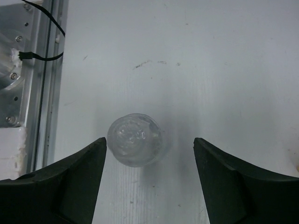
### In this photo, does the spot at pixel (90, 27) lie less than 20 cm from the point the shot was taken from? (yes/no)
No.

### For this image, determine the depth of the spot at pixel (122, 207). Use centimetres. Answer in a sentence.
The spot at pixel (122, 207) has a depth from the camera of 21.2 cm.

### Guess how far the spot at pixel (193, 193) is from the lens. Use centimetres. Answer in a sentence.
The camera is separated from the spot at pixel (193, 193) by 20.6 cm.

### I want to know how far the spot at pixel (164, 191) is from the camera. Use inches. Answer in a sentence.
The spot at pixel (164, 191) has a depth from the camera of 8.3 in.

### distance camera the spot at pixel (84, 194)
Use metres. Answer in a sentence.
The range from the camera to the spot at pixel (84, 194) is 0.100 m.

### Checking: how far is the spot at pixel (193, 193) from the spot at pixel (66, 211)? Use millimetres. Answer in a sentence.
The spot at pixel (193, 193) and the spot at pixel (66, 211) sit about 158 mm from each other.

